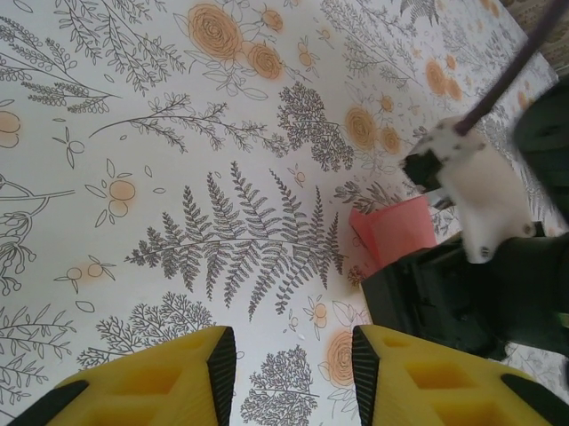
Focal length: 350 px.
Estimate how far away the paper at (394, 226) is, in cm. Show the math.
True size ≈ 6.3 cm
Endpoints: (361, 241), (429, 211)
Size in pixels = √((429 − 361)² + (241 − 211)²) = 74 px
Distance = focal length × true size / size in pixels = 350 × 6.3 / 74 = 29.8 cm
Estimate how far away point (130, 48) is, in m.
0.199
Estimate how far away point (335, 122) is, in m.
0.295
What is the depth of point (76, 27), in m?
0.184
